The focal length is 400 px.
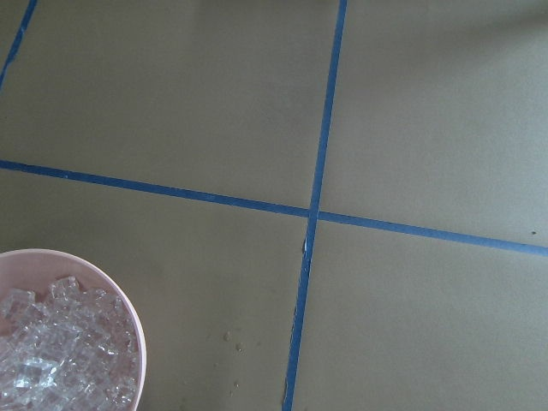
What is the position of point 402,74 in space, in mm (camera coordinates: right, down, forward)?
(165, -168, 511)

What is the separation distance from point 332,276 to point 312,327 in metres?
0.059

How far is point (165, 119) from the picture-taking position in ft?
1.580

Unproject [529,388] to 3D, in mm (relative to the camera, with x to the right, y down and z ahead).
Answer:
(273, 198, 423)

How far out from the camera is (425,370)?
423mm

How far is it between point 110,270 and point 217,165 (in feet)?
0.549

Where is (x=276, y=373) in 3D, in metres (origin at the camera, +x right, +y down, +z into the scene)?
(0.001, 0.178, 0.415)

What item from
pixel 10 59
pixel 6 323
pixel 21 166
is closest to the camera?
pixel 6 323

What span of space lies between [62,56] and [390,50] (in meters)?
0.420

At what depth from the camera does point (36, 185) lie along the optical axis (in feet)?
1.490

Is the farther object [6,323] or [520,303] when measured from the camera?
[520,303]

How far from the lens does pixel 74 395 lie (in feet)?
1.165

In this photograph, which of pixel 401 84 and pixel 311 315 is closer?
pixel 311 315

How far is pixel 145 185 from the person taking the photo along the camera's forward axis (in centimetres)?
46.0

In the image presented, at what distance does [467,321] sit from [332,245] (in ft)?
0.554

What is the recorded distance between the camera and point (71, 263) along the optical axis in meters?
0.362

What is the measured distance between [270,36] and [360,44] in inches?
4.66

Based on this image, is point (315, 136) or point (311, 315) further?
point (315, 136)

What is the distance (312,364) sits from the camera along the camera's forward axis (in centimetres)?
41.9

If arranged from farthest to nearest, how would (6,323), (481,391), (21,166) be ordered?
1. (21,166)
2. (481,391)
3. (6,323)

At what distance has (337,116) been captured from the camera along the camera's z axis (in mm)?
492

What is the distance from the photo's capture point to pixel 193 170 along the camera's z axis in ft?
1.531

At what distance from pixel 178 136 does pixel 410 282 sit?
12.57 inches
